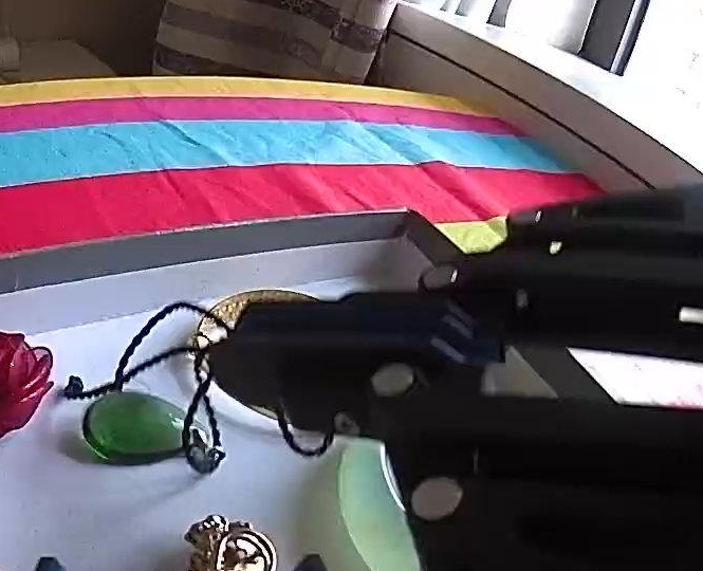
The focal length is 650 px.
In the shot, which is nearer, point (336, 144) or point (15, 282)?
point (15, 282)

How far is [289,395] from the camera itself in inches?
4.95

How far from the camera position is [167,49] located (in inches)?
32.30

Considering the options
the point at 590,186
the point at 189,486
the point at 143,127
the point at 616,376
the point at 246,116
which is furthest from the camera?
the point at 590,186

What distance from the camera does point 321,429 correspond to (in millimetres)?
124

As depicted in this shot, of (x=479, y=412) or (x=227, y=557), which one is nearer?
(x=479, y=412)

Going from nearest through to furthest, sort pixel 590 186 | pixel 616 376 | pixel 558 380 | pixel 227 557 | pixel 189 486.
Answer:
1. pixel 227 557
2. pixel 189 486
3. pixel 558 380
4. pixel 616 376
5. pixel 590 186

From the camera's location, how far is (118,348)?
0.194 metres

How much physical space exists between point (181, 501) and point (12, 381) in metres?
0.054

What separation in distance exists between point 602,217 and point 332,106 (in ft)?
1.193

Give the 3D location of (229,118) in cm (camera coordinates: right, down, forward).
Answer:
(-7.1, -10.6, 39.7)

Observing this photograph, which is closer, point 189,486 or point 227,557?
point 227,557

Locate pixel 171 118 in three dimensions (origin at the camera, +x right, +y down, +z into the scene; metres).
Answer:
(-0.102, -0.103, 0.375)

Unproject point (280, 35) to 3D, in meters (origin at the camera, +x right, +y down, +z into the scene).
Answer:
(-0.075, -0.327, 0.806)

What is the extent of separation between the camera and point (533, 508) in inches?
3.23

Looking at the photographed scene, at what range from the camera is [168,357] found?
196 mm

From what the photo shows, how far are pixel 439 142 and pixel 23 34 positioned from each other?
775 millimetres

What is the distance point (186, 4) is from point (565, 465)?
0.838m

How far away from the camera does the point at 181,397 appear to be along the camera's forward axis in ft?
0.611

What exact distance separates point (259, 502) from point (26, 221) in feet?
0.526

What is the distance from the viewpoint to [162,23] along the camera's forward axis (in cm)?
82.8

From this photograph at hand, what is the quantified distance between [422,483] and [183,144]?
0.293 meters

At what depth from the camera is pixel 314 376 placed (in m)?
0.124
